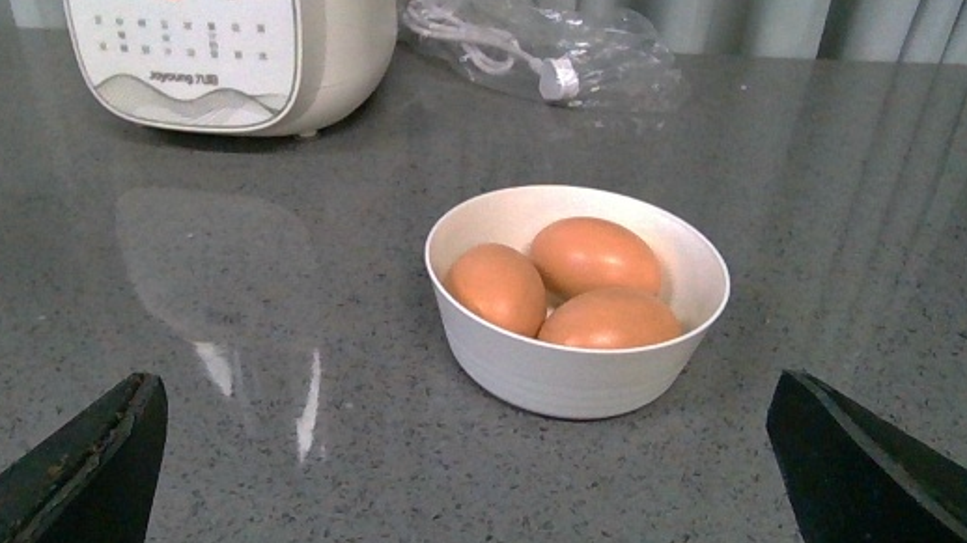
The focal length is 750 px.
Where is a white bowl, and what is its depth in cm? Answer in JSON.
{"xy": [560, 381], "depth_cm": 26.1}
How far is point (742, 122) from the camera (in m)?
0.543
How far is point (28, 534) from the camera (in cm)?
7.1
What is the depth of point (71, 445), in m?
0.082
